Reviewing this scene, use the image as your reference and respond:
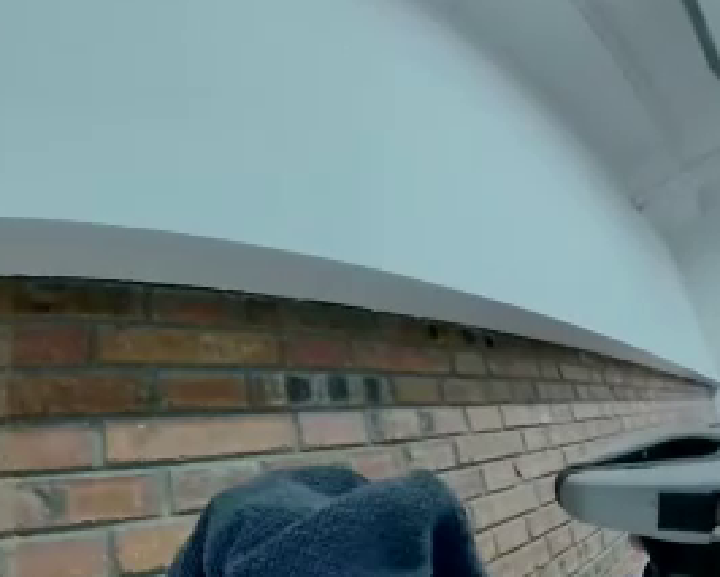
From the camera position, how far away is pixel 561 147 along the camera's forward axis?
5.696ft

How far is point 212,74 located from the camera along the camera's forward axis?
52.4 cm

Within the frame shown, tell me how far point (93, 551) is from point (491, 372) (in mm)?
773

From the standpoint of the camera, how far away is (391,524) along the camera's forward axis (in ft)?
0.275

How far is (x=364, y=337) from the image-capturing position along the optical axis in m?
0.658

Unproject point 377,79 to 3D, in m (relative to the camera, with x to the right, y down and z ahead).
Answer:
(0.039, -0.413, 0.827)

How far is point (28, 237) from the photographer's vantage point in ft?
1.006

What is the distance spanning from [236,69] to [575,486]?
0.620 metres

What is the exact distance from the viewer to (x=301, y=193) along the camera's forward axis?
0.499 metres

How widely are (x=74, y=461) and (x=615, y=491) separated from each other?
0.449m

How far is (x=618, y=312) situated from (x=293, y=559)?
136.7cm

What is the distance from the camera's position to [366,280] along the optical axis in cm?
54.0

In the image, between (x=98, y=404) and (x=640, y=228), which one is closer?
(x=98, y=404)

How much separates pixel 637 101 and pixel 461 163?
2.315 m

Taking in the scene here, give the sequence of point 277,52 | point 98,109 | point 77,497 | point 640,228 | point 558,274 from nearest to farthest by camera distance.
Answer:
point 77,497, point 98,109, point 277,52, point 558,274, point 640,228

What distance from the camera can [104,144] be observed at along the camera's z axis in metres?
0.367

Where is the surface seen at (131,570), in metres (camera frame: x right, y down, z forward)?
(-0.226, 0.263, 0.295)

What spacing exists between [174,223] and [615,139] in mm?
3068

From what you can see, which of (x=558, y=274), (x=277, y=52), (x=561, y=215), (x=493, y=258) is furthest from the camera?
(x=561, y=215)

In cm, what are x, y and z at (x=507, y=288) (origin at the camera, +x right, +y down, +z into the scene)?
(25.6, -0.7, 72.2)

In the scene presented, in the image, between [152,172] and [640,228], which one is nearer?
[152,172]

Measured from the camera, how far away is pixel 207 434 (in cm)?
42.4

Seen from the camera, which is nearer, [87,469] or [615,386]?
[87,469]
